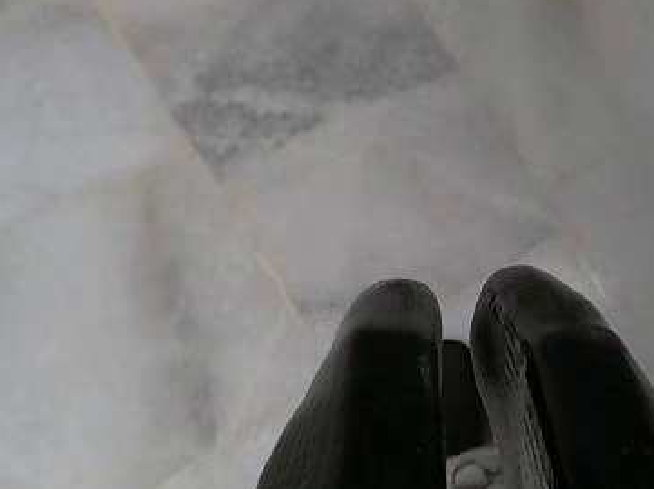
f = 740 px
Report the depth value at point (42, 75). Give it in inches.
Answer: Approx. 28.3 in
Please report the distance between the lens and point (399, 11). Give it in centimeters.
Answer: Approx. 69.6 cm
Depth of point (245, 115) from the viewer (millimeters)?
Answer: Approx. 696 mm
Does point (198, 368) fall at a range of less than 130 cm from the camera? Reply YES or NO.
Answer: YES
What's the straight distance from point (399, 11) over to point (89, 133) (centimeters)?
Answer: Approx. 30.9 cm
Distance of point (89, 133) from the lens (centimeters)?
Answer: Approx. 70.8 cm
